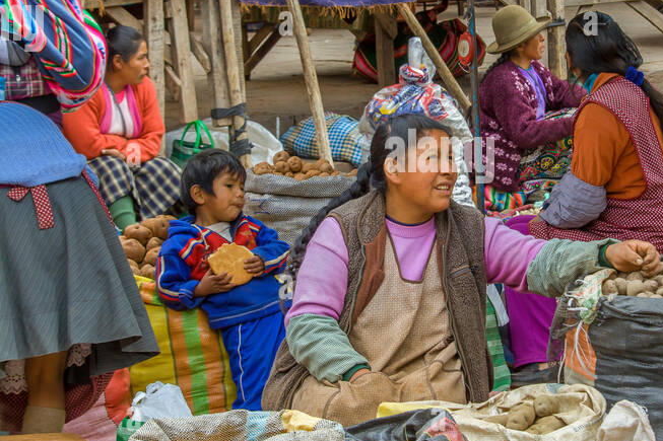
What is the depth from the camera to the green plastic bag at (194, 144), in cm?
731.2
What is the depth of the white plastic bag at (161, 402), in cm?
394.1
